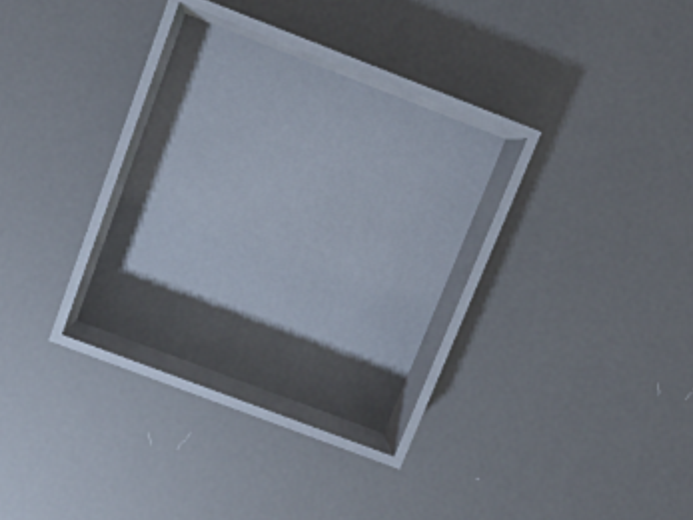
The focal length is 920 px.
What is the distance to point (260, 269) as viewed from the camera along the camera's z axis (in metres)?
0.33

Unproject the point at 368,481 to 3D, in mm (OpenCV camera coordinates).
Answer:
(8, 83, 345)

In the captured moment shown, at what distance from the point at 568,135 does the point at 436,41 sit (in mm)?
58

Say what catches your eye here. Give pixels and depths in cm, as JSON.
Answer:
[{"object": "tray", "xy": [290, 231], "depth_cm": 32.8}]

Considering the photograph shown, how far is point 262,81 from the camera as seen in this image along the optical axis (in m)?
0.32

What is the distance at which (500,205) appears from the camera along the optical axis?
0.31 meters

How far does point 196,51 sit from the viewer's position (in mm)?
317

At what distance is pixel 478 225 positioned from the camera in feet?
1.06

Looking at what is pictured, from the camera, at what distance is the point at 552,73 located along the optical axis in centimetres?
33.4

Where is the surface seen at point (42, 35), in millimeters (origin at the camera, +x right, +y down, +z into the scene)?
(-105, -78, 314)

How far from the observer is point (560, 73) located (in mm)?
334

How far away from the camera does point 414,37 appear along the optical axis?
32.7 cm

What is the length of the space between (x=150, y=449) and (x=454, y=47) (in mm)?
182
